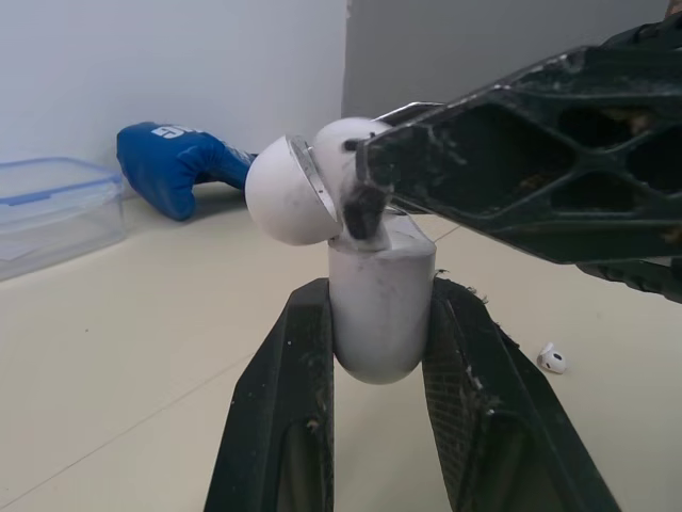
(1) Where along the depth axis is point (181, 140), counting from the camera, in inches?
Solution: About 19.0 in.
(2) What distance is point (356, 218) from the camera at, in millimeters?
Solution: Its depth is about 67 mm.
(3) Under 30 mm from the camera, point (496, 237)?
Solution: no
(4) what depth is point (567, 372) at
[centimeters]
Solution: 29.1 cm.
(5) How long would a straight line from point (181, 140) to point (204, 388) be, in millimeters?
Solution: Just about 326 mm.
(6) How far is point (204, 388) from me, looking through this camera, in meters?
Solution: About 0.265 m.
